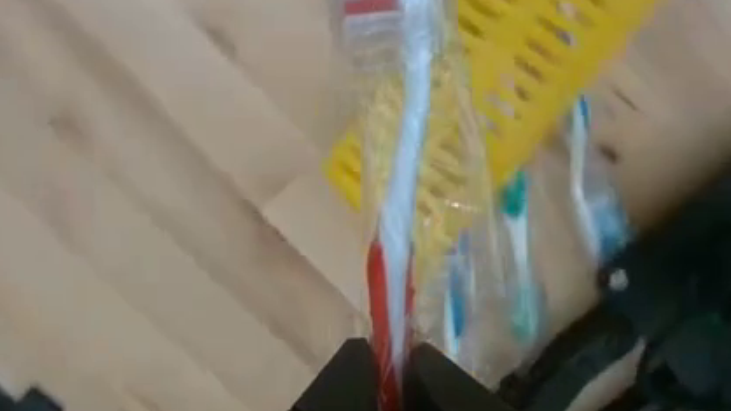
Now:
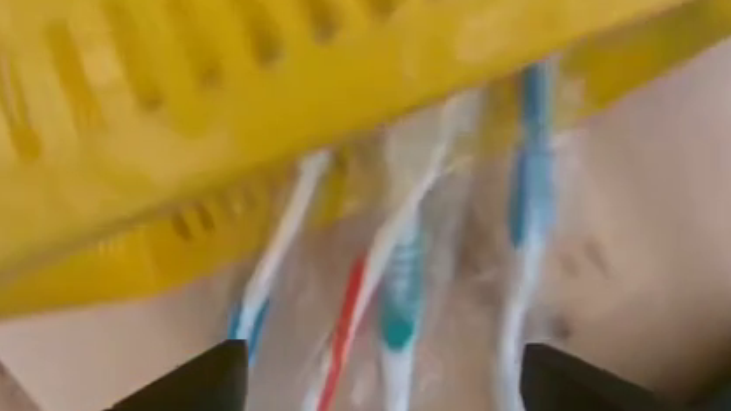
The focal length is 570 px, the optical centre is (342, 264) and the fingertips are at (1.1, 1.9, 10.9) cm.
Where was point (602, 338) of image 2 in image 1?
[646, 160]
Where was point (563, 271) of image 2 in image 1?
[605, 115]
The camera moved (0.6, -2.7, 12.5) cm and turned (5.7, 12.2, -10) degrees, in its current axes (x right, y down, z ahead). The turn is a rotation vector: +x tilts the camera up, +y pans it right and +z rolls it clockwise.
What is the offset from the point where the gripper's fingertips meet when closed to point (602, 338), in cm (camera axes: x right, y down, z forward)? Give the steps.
Same point in image 1: (646, 160)
Lens distortion: small
Corrected for the turn = (646, 160) rotated by (-5.7, -12.2, 10) degrees = (510, 263)
Shift in x = 510 - 602 = -92 px
Pixels from centre = 510 - 342 = 168 px
Depth = (focal length * move right - pixels from centre * move ahead) / shift = (570 * 0.6 - 168 * 12.5) / (-92) = (342 - 2100) / (-92) = -1758 / (-92) = 19.1 cm
Right of the camera = (x - centre x) * depth / focal length = (602 - 342) * 19.1 / 570 = 8.7 cm
Down from the camera = (y - centre y) * depth / focal length = (338 - 264) * 19.1 / 570 = 2.5 cm
From the fingertips = (right, down, depth) - fingertips = (8.7, 2.5, 19.1) - (1.1, 1.9, 10.9) = (7.6, 0.6, 8.2) cm
Is that point where the fingertips would close? no
